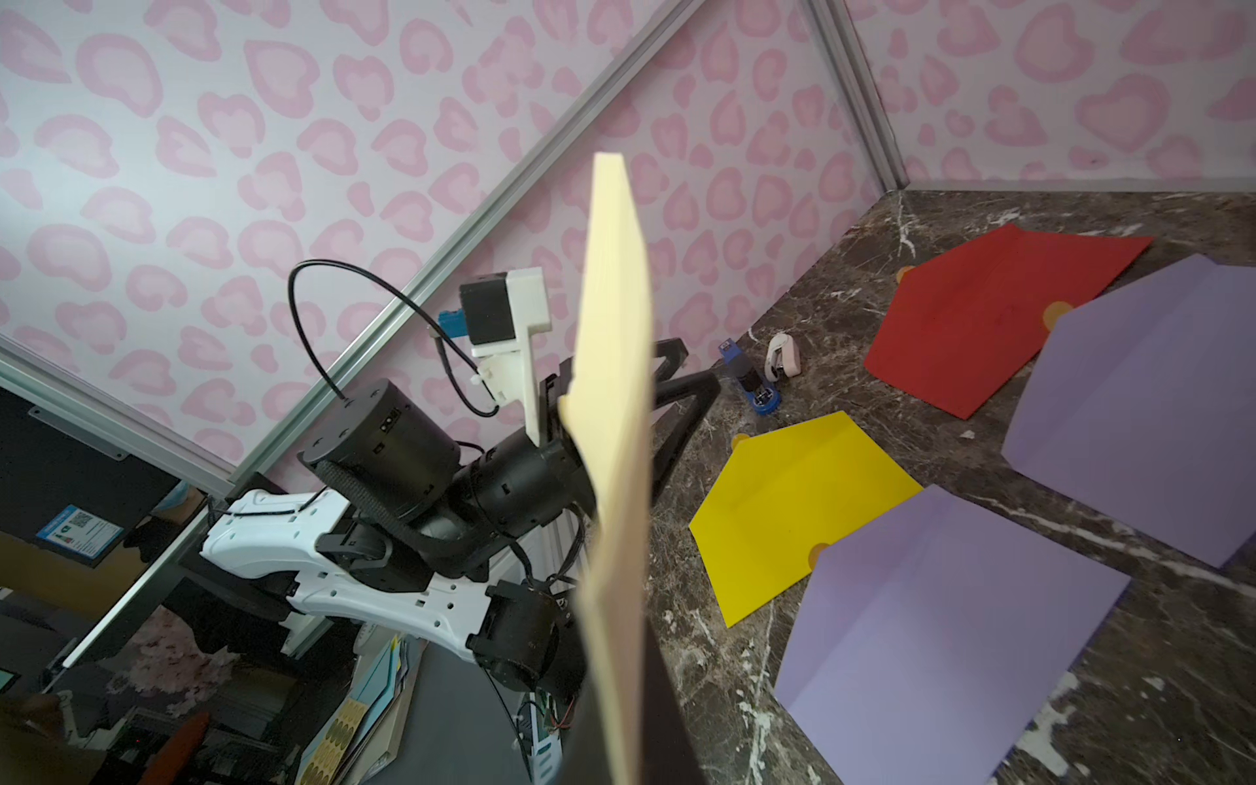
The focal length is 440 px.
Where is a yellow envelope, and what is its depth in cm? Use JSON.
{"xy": [808, 481], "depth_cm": 47.7}
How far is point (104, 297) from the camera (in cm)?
53.4
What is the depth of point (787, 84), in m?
0.641
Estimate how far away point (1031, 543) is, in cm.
32.3
